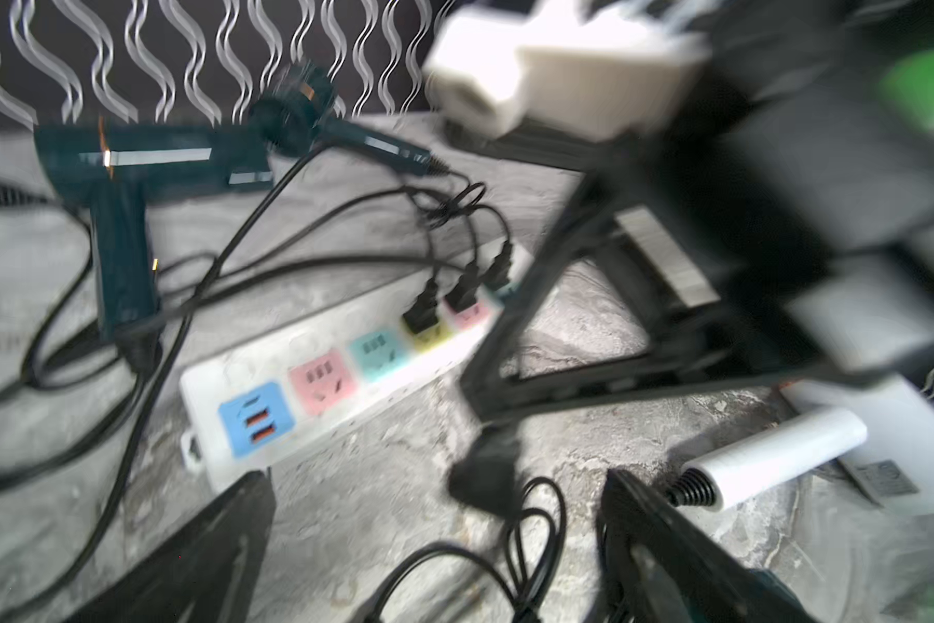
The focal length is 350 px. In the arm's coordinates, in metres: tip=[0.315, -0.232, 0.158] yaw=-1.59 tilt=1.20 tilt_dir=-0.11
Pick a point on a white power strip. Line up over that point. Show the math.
White power strip: at (326, 377)
Where the gripper would land: (377, 559)
Gap right in the image ≈ -0.048 m
Gap up in the image ≈ 0.089 m
Image right, in the arm's axes = (cos(yaw), sin(yaw)) = (cos(-1.59), sin(-1.59)) = (-0.019, -1.000)
Image up, in the arm's axes = (-sin(yaw), cos(yaw)) = (1.000, -0.019)
Move = gap right * image right + gap up * image up = -0.048 * (-0.019, -1.000) + 0.089 * (1.000, -0.019) = (0.090, 0.046) m
Target = tip + move = (0.315, -0.232) + (0.090, 0.046) = (0.405, -0.186) m
Length of the move = sqrt(0.090^2 + 0.046^2) = 0.101 m
Already lined up (within 0.02 m)? 0.101 >= 0.02, so no
